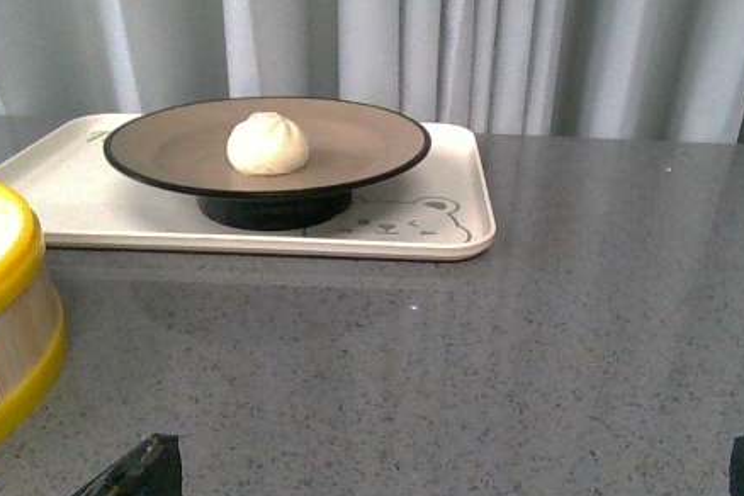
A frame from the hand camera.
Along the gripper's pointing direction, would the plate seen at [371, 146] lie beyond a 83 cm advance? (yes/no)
no
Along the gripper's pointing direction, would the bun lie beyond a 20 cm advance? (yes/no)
yes
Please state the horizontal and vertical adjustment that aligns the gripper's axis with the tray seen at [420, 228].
1.4 cm to the right, 11.9 cm down
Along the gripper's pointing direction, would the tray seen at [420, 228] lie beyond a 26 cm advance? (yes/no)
yes
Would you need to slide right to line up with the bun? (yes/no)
no
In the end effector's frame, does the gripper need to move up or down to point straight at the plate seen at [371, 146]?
down
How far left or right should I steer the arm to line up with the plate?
2.1 cm to the left
